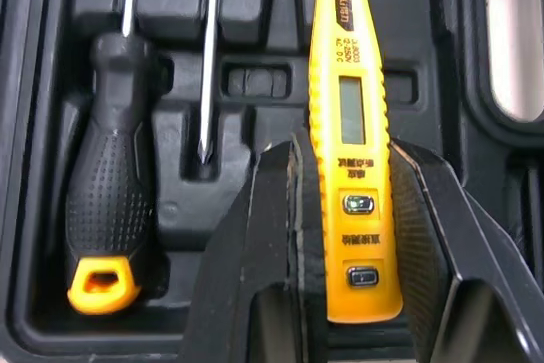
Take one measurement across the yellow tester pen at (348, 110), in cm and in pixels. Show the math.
Real size ≈ 1.9 cm
Endpoints: (310, 114), (386, 107)
Apparent size = √((386 - 310)² + (114 - 107)²) = 76 px
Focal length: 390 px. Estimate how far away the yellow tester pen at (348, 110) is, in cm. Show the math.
Depth = focal length · real size / apparent size = 390 · 1.9 / 76 = 9.8 cm
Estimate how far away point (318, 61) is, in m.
0.098
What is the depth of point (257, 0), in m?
0.134
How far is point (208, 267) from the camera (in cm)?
6.0
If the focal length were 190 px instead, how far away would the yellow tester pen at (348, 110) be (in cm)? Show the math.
Depth = focal length · real size / apparent size = 190 · 1.9 / 76 = 4.8 cm
